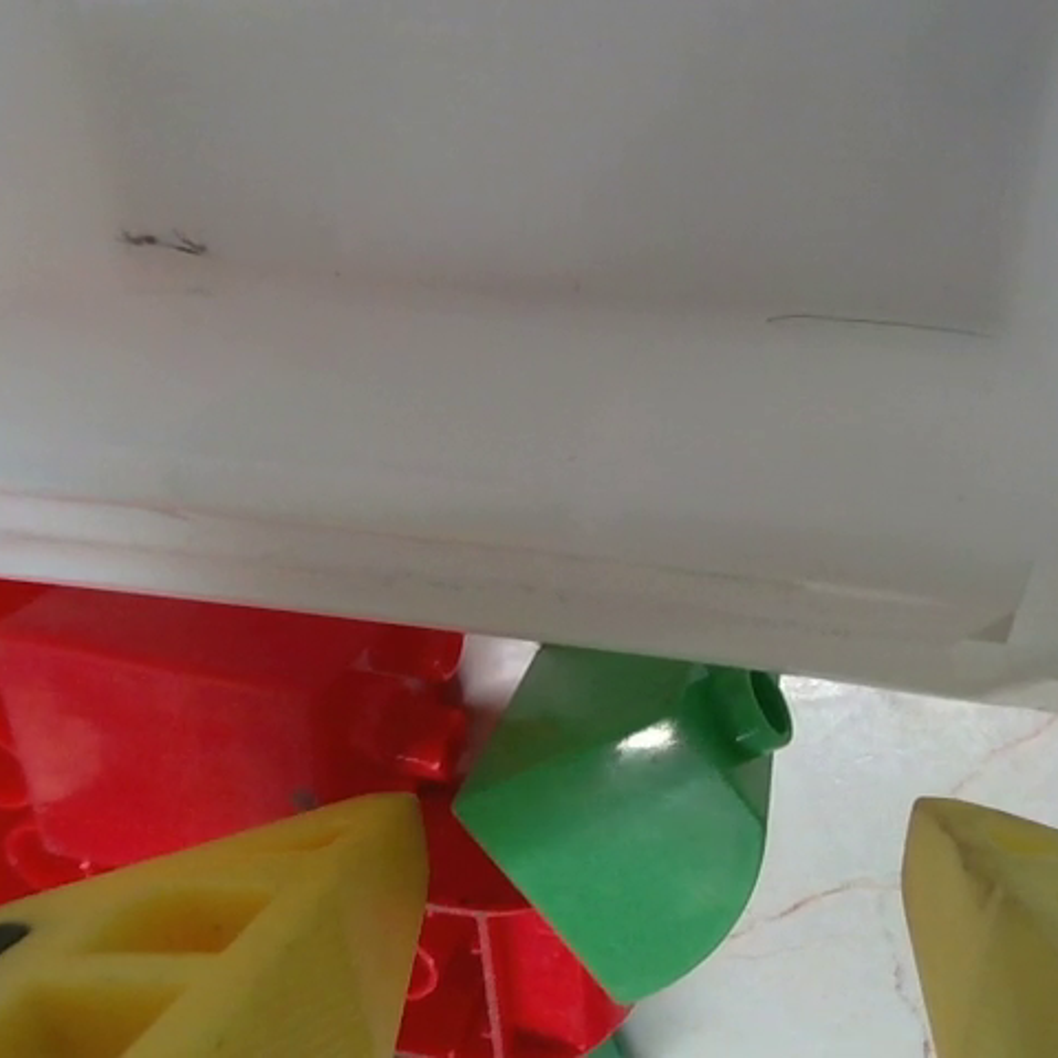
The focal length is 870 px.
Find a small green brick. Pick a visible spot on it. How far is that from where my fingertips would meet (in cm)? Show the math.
Where the fingertips would meet: pixel (667, 838), depth ≈ 9.4 cm
Small green brick: pixel (627, 827), depth ≈ 8.6 cm
Forward = object depth - fingertip depth = 8.6 - 9.4 = -0.8 cm
Right of the fingertips ≈ -0.4 cm
Down from the fingertips ≈ -0.4 cm
Distance = √(forward² + right² + down²) = √((-0.8)² + (-0.4)² + (-0.4)²) = 1.0 cm
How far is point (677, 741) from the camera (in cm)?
8.4
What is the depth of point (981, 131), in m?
0.08
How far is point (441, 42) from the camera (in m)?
0.09
